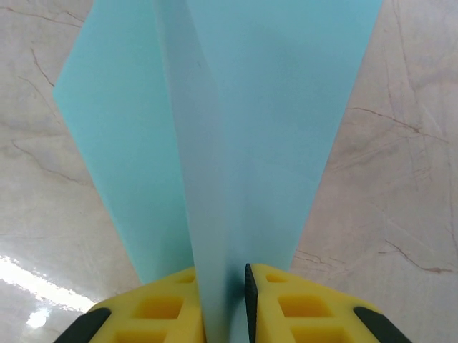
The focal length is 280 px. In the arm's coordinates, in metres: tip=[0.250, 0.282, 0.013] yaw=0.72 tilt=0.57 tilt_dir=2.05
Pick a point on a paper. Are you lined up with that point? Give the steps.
Paper: at (243, 107)
Going straight down, the gripper lands at: (229, 278)
Offset right in the picture: about 0.005 m
Offset up in the picture: about 0.058 m
Picture right, in the arm's axes = (cos(yaw), sin(yaw)) = (cos(0.72), sin(0.72)) = (0.752, 0.659)
Picture up, in the arm's axes = (-sin(yaw), cos(yaw)) = (-0.659, 0.752)
Move = offset right * picture right + offset up * picture up = 0.005 * (0.752, 0.659) + 0.058 * (-0.659, 0.752) = (-0.034, 0.047) m
New position = tip + move = (0.250, 0.282) + (-0.034, 0.047) = (0.216, 0.329) m
Distance to move = sqrt((-0.034)^2 + 0.047^2) = 0.058 m
Lined up (within 0.02 m)? 0.058 >= 0.02, so no
